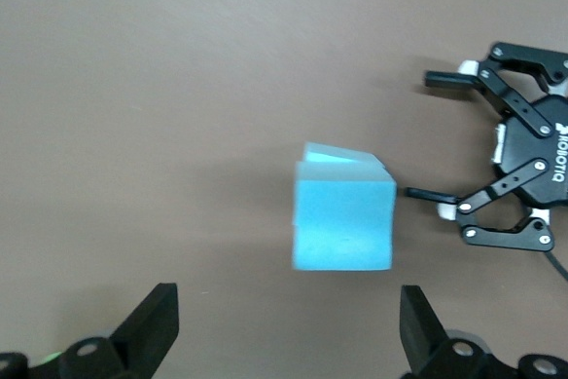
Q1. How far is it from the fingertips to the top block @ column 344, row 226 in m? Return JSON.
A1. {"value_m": 0.068}

